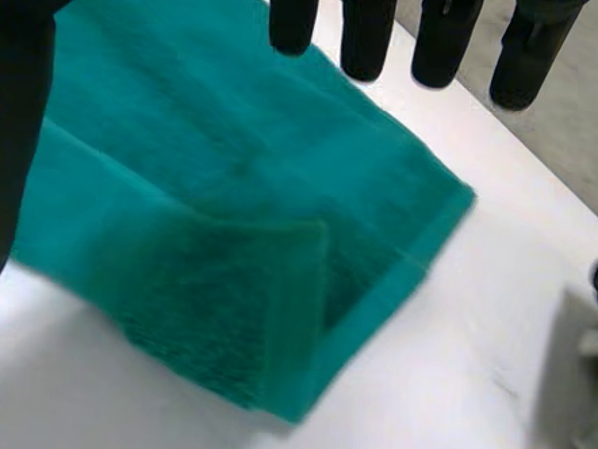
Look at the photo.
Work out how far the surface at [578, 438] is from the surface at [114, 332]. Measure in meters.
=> approximately 0.236 m
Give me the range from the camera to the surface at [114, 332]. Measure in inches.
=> approximately 7.3 in
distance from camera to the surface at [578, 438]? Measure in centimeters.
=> approximately 27.1 cm
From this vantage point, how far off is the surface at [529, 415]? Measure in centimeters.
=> approximately 28.5 cm
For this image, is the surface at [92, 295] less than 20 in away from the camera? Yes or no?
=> yes
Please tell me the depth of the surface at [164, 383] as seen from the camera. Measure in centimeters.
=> approximately 18.4 cm
